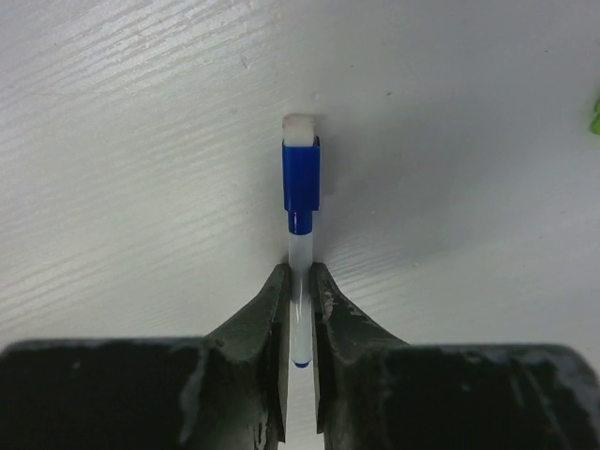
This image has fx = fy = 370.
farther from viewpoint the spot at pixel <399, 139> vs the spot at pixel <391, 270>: The spot at pixel <391, 270>
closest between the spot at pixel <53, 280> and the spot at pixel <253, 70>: The spot at pixel <253, 70>
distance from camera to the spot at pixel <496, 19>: 10.7 cm
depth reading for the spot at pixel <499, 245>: 14.3 cm
